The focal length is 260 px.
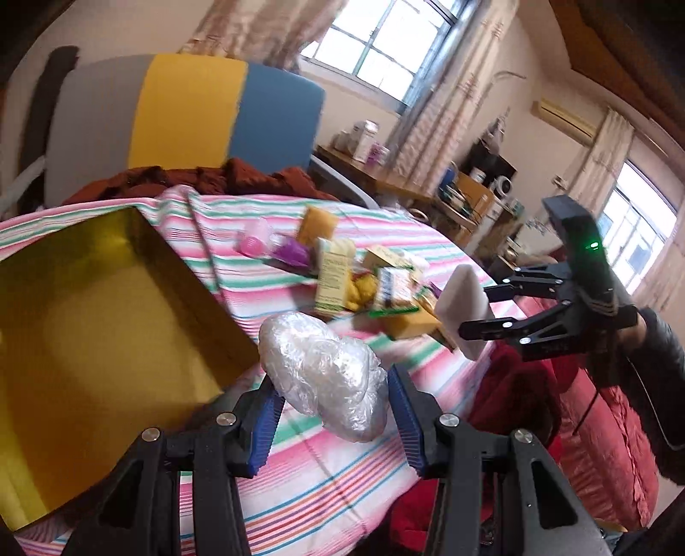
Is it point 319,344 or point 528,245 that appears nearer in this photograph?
point 319,344

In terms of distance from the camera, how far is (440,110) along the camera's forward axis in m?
1.269

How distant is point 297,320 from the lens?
11.1cm

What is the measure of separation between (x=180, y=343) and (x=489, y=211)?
2.502 m

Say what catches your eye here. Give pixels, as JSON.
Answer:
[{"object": "gold-lined box", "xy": [86, 308]}]

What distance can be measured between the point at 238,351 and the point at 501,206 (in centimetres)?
266.1

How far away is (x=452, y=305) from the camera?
211 mm

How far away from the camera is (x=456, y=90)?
1156 mm

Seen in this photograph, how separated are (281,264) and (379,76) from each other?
1.659 metres

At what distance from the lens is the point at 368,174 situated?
41.66 inches

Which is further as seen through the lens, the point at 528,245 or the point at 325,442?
the point at 528,245

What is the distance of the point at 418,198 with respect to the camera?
121.4cm

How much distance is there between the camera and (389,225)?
685 millimetres

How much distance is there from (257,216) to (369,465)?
423 mm

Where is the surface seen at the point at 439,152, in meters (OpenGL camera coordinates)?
(0.690, 0.983, -1.474)

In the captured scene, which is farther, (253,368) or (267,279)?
(267,279)

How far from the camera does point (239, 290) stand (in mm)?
292

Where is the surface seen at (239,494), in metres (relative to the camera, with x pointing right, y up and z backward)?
(-0.070, -0.142, -0.142)
